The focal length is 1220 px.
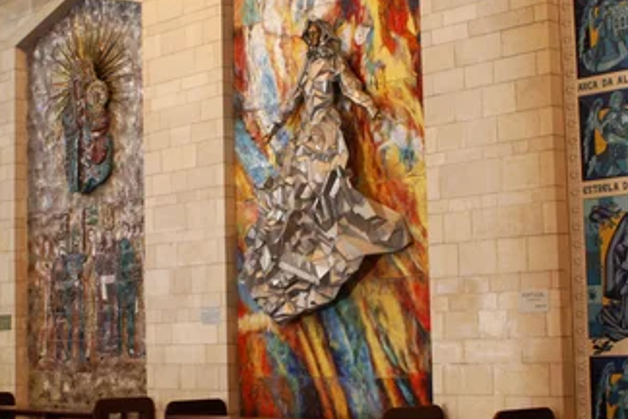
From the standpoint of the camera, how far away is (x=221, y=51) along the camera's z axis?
10.9m

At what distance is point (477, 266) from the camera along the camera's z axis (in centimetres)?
878

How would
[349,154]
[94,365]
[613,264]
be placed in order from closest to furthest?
[613,264] → [349,154] → [94,365]

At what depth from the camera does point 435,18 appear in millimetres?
9217

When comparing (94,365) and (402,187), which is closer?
(402,187)

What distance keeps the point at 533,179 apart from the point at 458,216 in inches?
26.8

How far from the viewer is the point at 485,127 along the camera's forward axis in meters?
8.81

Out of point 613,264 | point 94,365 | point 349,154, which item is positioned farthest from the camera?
point 94,365

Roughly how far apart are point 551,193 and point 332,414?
104 inches

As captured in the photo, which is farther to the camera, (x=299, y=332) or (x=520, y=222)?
(x=299, y=332)

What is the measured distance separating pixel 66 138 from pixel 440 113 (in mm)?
4985

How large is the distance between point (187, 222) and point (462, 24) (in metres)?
3.37

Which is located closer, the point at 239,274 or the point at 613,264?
the point at 613,264

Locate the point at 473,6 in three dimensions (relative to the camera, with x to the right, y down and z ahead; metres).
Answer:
(1.15, -1.47, 8.97)

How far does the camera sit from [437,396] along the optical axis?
29.4ft

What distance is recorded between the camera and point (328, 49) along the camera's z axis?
32.8 feet

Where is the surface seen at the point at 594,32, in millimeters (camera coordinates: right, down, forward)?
(1903, -1208, 8484)

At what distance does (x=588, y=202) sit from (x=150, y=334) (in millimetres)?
4594

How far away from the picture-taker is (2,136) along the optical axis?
525 inches

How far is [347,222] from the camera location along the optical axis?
9657 mm

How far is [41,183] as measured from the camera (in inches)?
511

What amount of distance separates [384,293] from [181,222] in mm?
2465

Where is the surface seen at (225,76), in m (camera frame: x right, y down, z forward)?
(-0.79, -1.19, 10.91)
